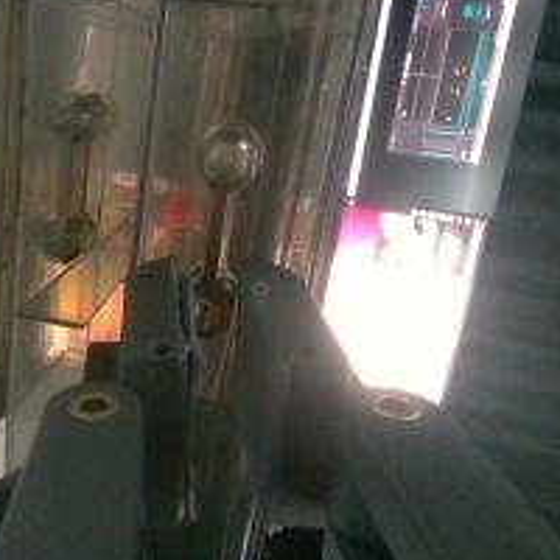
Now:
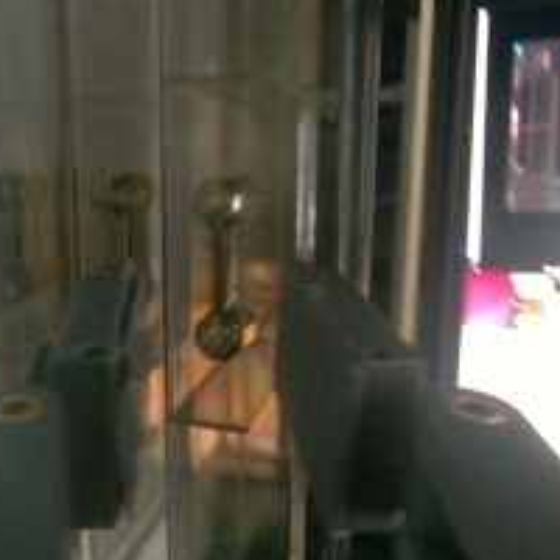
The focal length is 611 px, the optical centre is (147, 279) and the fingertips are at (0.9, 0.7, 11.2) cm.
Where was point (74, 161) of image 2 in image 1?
[23, 64]
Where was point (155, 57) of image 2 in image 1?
out of view
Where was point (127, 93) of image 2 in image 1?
out of view
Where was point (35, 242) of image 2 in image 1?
out of view
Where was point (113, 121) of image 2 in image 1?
[76, 21]
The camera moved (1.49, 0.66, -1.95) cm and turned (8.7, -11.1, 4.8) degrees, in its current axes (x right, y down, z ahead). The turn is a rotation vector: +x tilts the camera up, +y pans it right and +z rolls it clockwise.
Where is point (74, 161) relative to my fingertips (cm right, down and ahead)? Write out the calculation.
Same point in image 1: (23, 64)
Lens distortion: small
Without the rotation = (23, 64) rotated by (-8.7, 11.1, -4.8) degrees = (133, 173)
Parallax in x = 133 − 74 = 59 px
Pixels from centre = 133 − 147 = -14 px
Depth = (focal length × move right − pixels from centre × move ahead) / parallax = (611 × 1.49 − (-14) × (-1.95)) / 59 = (910.39 − 27.3) / 59 = 883.09 / 59 = 15.0 cm
Right of the camera = (x − centre x) × depth / focal length = (74 − 147) × 15.0 / 611 = -1.8 cm
Down from the camera = (y − centre y) × depth / focal length = (161 − 279) × 15.0 / 611 = -2.9 cm
From the fingertips = (right, down, depth) − fingertips = (-1.8, -2.9, 15.0) − (0.9, 0.7, 11.2) = (-2.7, -3.6, 3.8) cm
Between the fingers? no
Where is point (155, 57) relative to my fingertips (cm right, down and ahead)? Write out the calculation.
Same point in image 1: out of view, so can't triangulate
Depth by eye ≈ 12.5 cm
Right of the camera = (x − centre x) × depth / focal length = (155 − 147) × 12.5 / 611 = 0.2 cm
Down from the camera = (y − centre y) × depth / focal length = (57 − 279) × 12.5 / 611 = -4.5 cm
From the fingertips = (right, down, depth) − fingertips = (0.2, -4.5, 12.5) − (0.9, 0.7, 11.2) = (-0.7, -5.2, 1.3) cm
Between the fingers? no
